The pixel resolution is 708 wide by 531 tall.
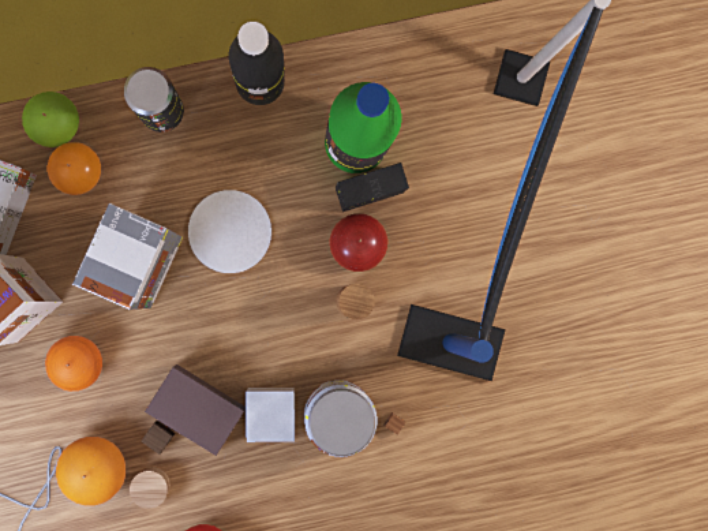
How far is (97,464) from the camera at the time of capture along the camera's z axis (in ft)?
4.196

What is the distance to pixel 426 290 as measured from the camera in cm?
137.5

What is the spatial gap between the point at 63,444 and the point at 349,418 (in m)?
0.354

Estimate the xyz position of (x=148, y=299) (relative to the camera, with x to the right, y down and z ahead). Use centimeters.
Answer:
(-23.5, 3.9, 129.2)

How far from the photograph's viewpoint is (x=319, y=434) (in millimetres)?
1262

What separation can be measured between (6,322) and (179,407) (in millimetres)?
233

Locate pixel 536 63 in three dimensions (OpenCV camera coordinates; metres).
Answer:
(0.204, -0.226, 1.271)

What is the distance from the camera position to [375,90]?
3.529 ft

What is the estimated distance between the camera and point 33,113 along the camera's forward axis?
1.299 metres

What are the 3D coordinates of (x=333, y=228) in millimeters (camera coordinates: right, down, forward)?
(-24, -43, 1334)

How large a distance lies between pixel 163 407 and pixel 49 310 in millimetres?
178

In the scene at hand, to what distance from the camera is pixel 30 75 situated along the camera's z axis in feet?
6.730

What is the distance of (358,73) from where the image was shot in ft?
4.522

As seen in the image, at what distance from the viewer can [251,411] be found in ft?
4.291

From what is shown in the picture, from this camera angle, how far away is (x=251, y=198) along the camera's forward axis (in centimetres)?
136.3
